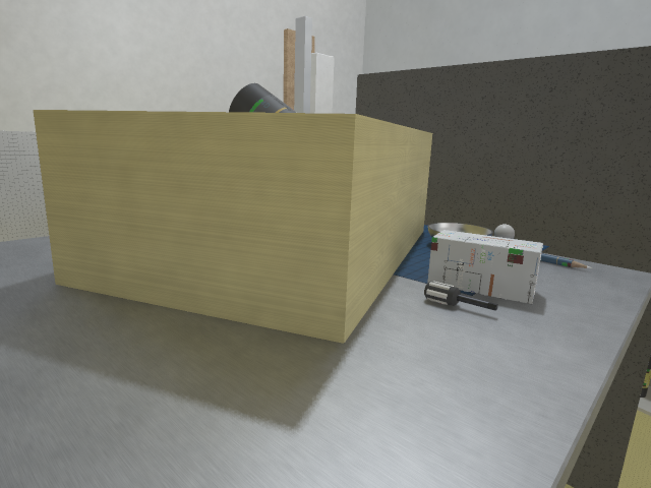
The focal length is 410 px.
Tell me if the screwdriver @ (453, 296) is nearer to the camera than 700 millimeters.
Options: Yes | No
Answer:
Yes
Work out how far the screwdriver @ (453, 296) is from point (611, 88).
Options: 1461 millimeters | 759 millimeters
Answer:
759 millimeters
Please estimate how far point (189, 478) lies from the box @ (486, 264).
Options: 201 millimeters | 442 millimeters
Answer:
442 millimeters
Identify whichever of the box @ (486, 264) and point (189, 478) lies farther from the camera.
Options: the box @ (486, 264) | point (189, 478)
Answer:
the box @ (486, 264)
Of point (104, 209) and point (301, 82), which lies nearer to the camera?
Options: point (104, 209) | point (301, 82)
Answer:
point (104, 209)
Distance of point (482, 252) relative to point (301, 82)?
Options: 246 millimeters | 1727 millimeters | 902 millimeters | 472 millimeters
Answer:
1727 millimeters
